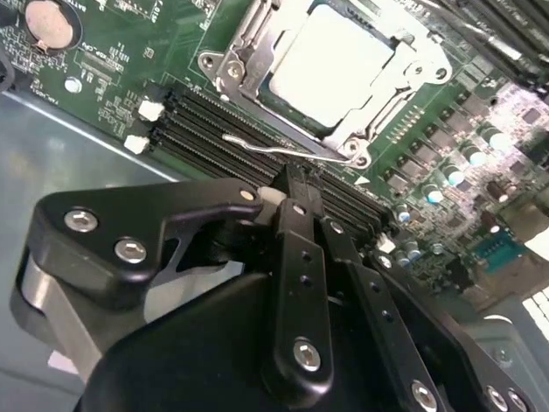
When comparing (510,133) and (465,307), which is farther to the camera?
(465,307)

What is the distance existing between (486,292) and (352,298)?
16.5 centimetres

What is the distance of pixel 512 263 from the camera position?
0.685 ft

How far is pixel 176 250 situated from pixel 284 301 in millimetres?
35

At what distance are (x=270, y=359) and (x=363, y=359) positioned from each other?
0.086 feet

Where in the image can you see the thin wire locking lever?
(270,150)

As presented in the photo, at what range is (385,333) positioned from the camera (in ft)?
0.250

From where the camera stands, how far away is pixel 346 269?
0.099 meters

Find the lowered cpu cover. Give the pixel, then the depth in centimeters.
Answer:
(413, 78), 15.8 centimeters

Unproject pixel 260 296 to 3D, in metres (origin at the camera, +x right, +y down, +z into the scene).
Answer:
(-0.003, 0.021, 0.080)

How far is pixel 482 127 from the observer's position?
17.5cm

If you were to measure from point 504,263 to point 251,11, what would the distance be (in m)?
0.203

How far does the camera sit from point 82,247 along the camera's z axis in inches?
2.55

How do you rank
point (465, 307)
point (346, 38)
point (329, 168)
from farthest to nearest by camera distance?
point (465, 307) → point (329, 168) → point (346, 38)

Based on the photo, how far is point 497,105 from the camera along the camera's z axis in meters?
0.169

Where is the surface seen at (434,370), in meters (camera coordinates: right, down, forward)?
(0.042, 0.043, 0.091)

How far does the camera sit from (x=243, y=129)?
178 millimetres

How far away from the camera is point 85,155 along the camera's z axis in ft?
0.564

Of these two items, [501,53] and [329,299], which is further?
[501,53]
